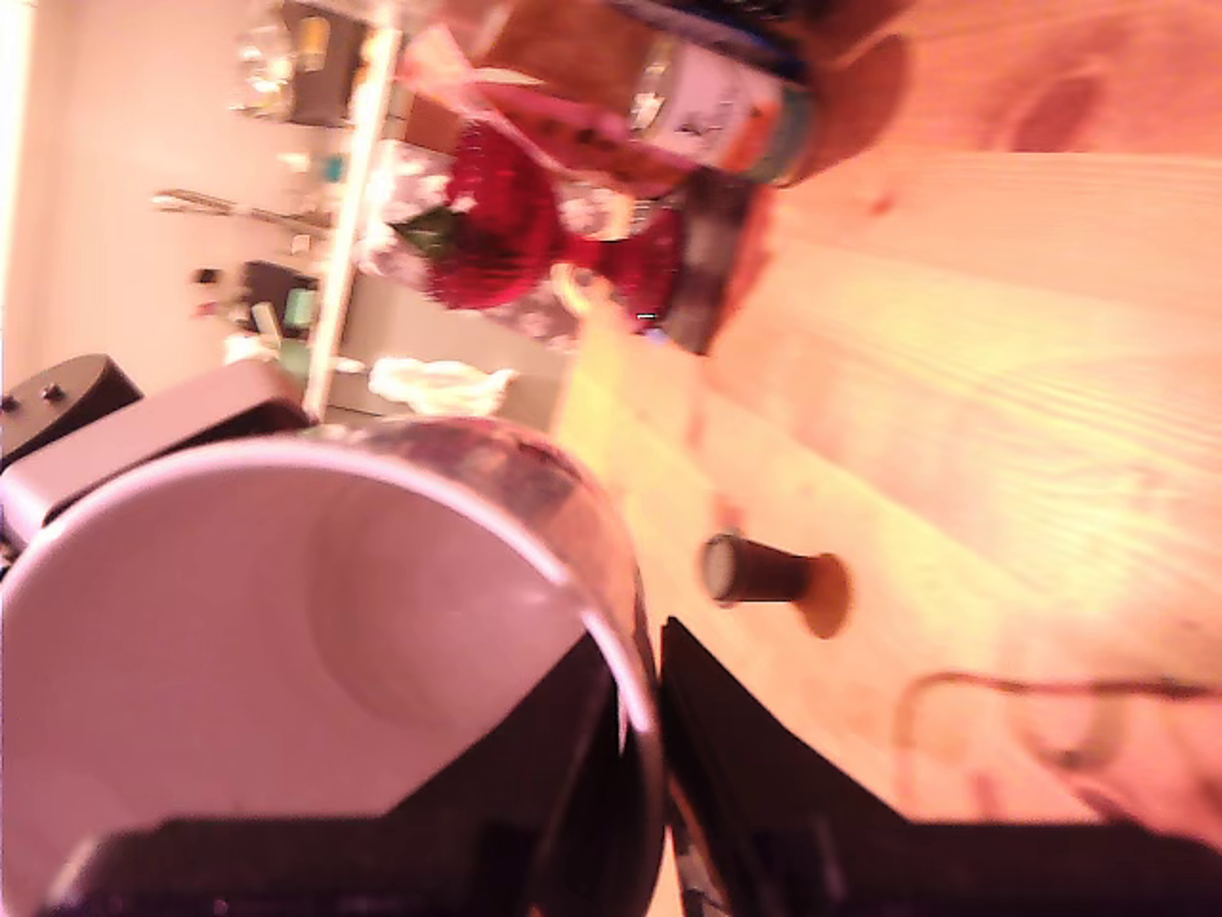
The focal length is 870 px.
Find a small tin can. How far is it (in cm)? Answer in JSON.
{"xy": [718, 113], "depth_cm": 43.3}
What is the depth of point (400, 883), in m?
0.053
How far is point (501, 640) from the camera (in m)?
0.174
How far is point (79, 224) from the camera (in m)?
1.981
